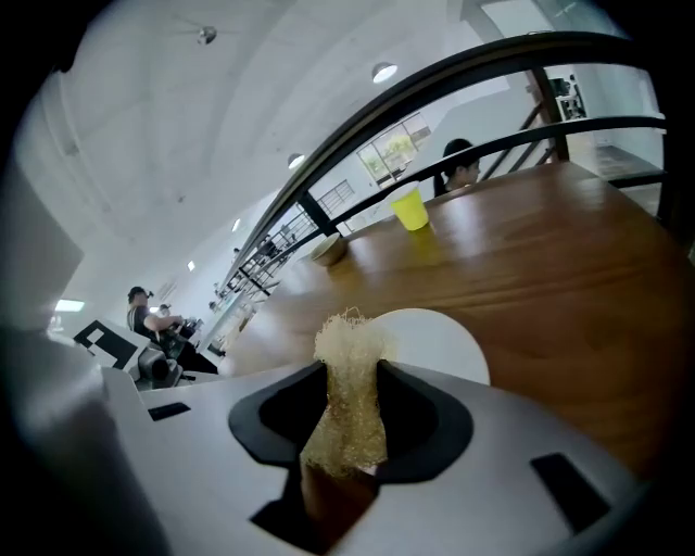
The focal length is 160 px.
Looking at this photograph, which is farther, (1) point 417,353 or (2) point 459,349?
(1) point 417,353

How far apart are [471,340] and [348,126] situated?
1.733 feet

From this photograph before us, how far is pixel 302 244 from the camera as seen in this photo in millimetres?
872

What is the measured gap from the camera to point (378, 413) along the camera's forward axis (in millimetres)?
93

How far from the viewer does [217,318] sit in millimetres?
1522

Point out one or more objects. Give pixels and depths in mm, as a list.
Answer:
- scrubber (345,336): 94 mm

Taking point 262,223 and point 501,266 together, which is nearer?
point 501,266

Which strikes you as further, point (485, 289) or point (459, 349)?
point (485, 289)

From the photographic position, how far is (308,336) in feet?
0.91

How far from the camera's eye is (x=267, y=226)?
80.8cm

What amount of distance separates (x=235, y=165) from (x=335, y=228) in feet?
14.23

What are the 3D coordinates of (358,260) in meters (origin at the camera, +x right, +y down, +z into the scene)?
(0.021, -0.044, 0.368)

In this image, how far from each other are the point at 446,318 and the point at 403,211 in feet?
0.72

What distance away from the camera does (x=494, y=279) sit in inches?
5.53

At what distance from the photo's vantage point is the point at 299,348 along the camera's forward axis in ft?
0.88

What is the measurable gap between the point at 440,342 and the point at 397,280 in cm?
12.2

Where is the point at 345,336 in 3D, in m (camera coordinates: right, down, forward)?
(-0.002, 0.034, 0.094)

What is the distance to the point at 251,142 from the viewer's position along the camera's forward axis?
2944mm
